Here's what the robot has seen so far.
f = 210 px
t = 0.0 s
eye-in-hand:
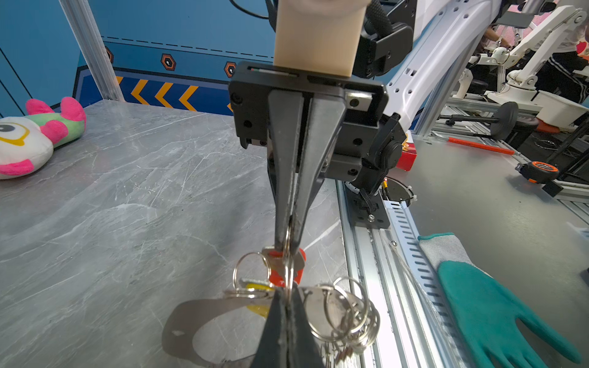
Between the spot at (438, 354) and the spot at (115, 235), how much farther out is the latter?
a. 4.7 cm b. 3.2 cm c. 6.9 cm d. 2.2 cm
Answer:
c. 6.9 cm
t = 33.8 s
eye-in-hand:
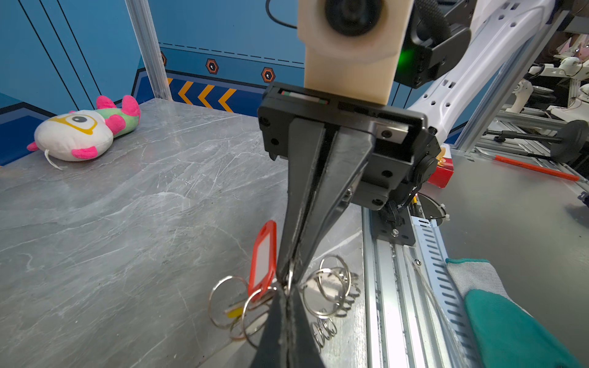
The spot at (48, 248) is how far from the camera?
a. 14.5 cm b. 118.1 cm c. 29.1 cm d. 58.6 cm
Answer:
c. 29.1 cm
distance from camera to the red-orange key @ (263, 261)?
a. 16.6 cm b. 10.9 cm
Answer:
b. 10.9 cm
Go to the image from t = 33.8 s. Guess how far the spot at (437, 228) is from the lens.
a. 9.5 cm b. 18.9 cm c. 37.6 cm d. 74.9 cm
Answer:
c. 37.6 cm
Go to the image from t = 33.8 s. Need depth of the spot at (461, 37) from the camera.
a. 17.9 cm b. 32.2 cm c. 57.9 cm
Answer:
a. 17.9 cm
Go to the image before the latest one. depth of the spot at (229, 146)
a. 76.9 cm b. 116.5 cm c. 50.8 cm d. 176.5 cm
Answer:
c. 50.8 cm
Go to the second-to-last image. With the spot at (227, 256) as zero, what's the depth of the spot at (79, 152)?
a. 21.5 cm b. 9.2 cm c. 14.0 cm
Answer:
c. 14.0 cm
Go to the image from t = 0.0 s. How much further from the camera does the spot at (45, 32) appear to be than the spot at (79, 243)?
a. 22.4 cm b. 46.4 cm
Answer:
a. 22.4 cm
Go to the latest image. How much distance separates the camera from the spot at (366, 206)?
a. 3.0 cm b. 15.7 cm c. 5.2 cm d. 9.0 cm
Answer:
b. 15.7 cm
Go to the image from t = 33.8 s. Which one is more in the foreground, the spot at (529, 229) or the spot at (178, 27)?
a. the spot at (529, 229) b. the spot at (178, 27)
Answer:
a. the spot at (529, 229)
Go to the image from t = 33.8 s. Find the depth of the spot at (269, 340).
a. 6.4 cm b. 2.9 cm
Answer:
a. 6.4 cm
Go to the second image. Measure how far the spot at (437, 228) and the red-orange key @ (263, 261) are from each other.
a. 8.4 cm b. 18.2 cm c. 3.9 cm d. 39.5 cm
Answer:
d. 39.5 cm
